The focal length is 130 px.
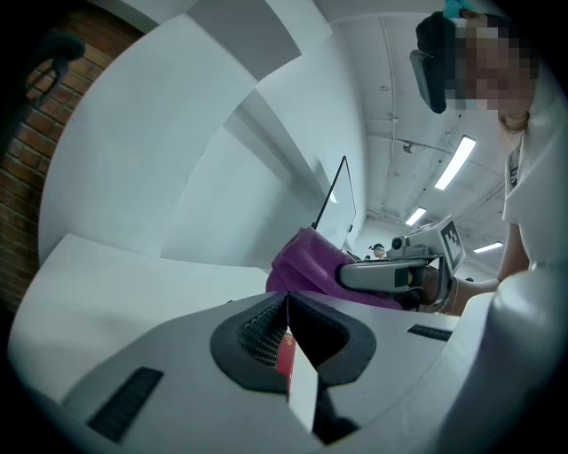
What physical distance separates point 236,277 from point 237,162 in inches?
21.33

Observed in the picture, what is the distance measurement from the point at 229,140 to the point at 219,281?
60.5 centimetres

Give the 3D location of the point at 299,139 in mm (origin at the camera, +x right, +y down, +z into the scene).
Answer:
(82, -486, 683)

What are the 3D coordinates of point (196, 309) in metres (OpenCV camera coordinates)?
(-0.206, 0.196, 0.249)

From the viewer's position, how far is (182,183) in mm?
330

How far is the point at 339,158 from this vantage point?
1196 mm

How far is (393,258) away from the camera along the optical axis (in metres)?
0.160

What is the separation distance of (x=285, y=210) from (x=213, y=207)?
561 millimetres

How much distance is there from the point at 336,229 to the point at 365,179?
2.180 m

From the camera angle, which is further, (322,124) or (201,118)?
(322,124)

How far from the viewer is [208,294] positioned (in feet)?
1.047

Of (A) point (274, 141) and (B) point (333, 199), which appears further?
(B) point (333, 199)

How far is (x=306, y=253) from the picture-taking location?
0.129 metres

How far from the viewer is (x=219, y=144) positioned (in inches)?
20.19

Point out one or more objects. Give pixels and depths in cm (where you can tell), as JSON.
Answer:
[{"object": "red cover", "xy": [285, 356]}, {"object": "cloth", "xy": [306, 270], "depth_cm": 12.3}]

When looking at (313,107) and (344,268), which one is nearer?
(344,268)

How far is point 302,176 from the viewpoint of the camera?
1.017 metres

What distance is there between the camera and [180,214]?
491mm
